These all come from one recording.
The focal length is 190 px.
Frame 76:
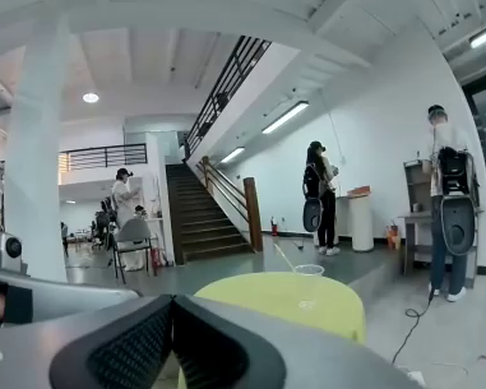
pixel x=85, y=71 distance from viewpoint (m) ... 4.38
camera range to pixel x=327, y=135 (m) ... 3.39
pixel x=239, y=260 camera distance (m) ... 2.80
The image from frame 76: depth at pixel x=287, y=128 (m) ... 4.18
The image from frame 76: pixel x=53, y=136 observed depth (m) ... 0.70
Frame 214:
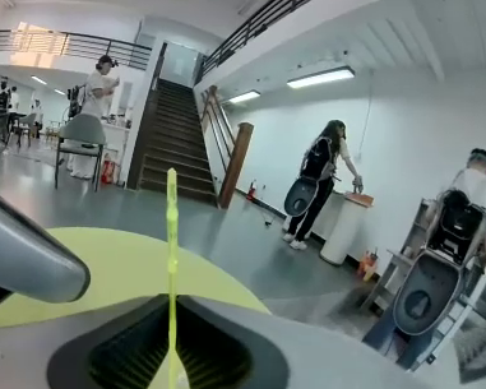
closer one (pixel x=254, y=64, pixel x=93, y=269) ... pixel x=93, y=269
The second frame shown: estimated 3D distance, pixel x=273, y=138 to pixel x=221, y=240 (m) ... 3.02
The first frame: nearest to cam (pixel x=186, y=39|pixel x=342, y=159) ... pixel x=342, y=159
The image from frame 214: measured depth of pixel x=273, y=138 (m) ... 4.18
